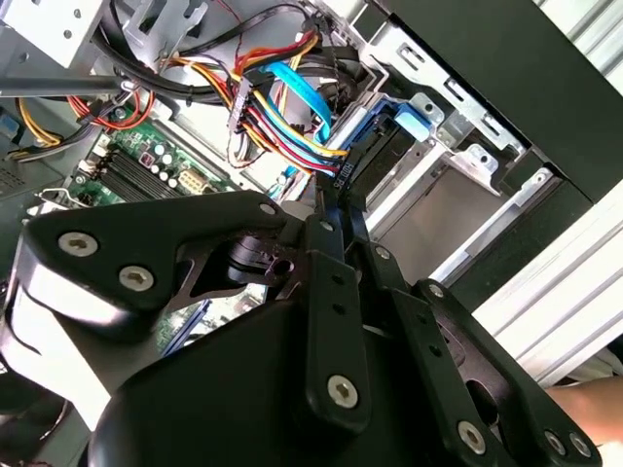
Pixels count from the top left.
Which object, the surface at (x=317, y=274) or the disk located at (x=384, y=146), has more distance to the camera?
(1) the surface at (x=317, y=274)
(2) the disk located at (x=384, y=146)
2
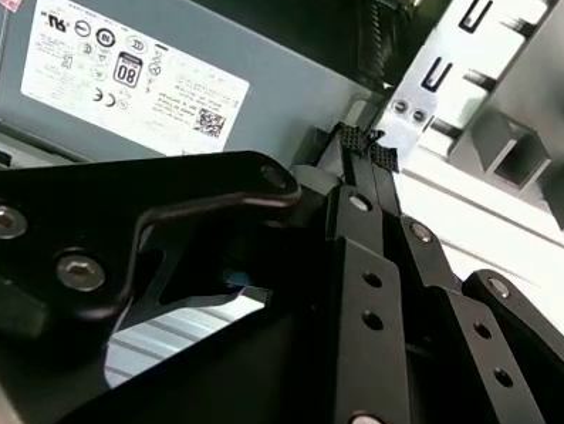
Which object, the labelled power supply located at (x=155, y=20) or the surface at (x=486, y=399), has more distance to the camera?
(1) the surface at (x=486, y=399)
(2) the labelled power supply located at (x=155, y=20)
2
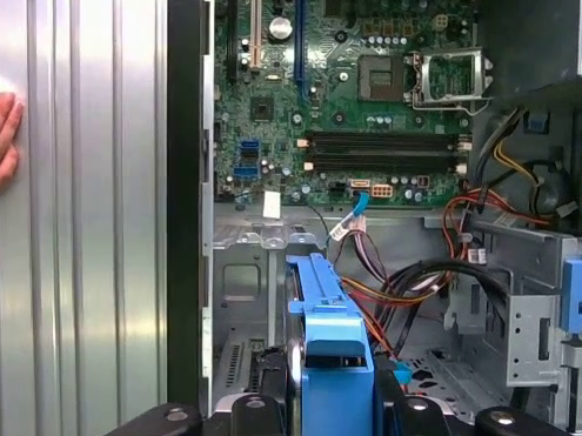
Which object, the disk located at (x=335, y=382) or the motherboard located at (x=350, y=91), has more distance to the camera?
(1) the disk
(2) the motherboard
2
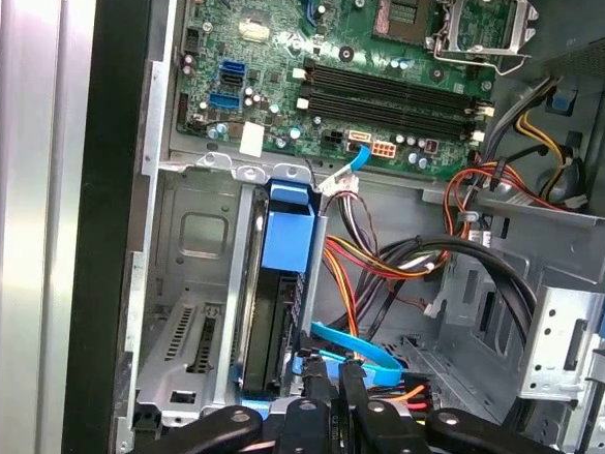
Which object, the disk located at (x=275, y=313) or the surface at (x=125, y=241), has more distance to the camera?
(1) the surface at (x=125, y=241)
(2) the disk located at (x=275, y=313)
2
